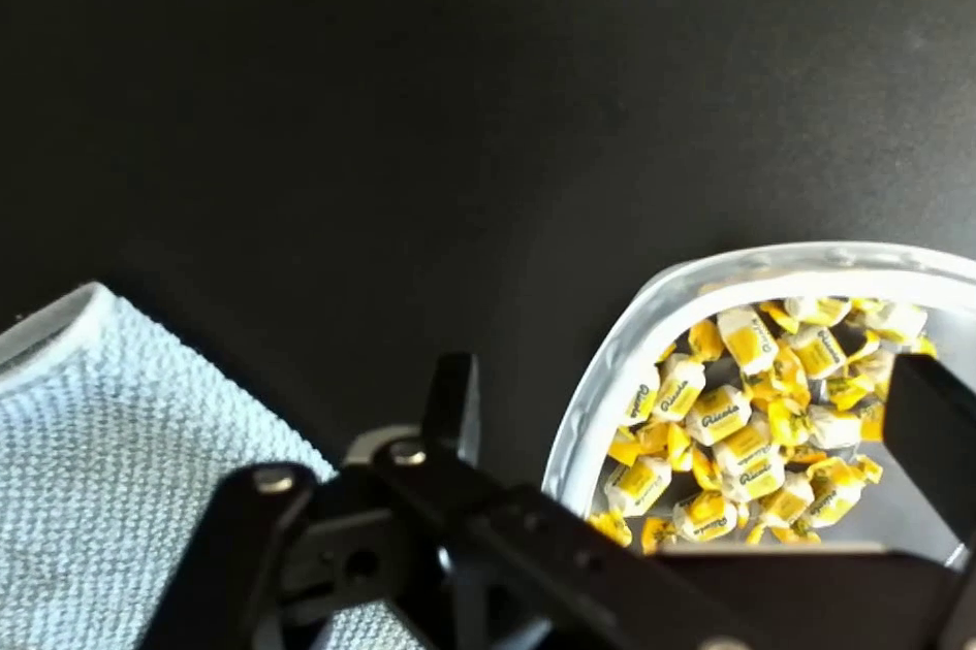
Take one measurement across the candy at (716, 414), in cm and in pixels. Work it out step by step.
Actual size: about 2.4 cm
Endpoints: (689, 431), (747, 397)
Apparent size = sqrt((747 - 689)^2 + (431 - 397)^2) = 67 px
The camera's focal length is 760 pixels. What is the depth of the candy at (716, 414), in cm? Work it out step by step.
Depth = focal length * actual size / apparent size = 760 * 2.4 / 67 = 27.2 cm
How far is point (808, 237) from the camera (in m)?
0.258
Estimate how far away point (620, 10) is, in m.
0.212
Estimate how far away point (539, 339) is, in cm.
26.0
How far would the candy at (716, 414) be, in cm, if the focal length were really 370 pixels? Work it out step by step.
Depth = focal length * actual size / apparent size = 370 * 2.4 / 67 = 13.3 cm
